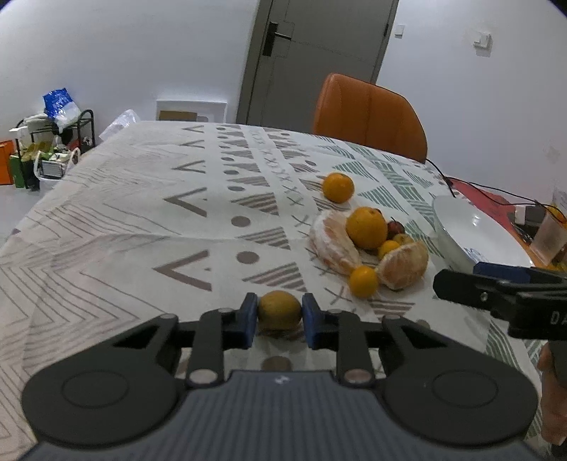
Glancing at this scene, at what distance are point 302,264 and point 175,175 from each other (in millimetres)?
179

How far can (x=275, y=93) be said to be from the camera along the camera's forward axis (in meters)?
1.502

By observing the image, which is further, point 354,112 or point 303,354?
point 354,112

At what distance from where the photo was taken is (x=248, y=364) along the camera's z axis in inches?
5.44

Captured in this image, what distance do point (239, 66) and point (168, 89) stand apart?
1.522 feet

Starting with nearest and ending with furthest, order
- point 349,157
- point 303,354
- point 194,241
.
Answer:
point 303,354 < point 194,241 < point 349,157

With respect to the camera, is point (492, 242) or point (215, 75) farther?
point (215, 75)

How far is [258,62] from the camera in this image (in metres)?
1.352

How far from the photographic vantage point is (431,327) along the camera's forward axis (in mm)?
184

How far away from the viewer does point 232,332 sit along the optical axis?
0.096 meters

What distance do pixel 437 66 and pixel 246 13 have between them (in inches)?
44.11

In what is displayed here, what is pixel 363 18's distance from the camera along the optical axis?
122.0cm

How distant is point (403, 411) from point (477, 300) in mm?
110

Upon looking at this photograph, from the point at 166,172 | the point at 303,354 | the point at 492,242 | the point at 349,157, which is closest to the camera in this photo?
the point at 303,354

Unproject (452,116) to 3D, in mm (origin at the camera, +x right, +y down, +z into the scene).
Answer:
(815, -570, 963)

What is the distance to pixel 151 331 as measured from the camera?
0.082 metres

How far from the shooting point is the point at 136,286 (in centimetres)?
15.9

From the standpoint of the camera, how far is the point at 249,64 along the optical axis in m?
1.350

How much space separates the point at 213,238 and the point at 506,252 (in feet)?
1.355

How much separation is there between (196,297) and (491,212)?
0.681 metres

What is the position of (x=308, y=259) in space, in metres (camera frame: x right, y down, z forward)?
(0.023, 0.020, 0.223)

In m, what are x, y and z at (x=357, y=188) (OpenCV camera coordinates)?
(0.107, -0.066, 0.352)

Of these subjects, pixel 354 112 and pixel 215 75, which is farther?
pixel 215 75
